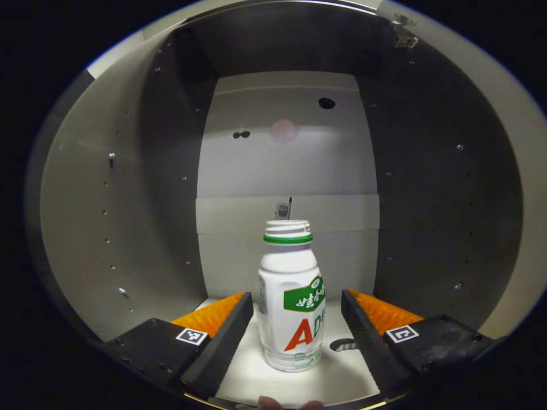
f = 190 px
> how far away is the surface at x=445, y=259 from the camera in this shot
12.6 centimetres
> Looking at this photo, what's the depth of the surface at x=219, y=82?
35.8 centimetres
> What margin of depth does the surface at x=178, y=147 have over the surface at x=440, y=164?
13.1 centimetres
> For this image, determine the depth of the surface at x=340, y=193.
32.3 centimetres
> Which is the far one, the surface at x=412, y=109 or the surface at x=411, y=316?
the surface at x=412, y=109
> How long would a straight line from the surface at x=445, y=259 to the surface at x=178, y=147 be?
42.0 centimetres
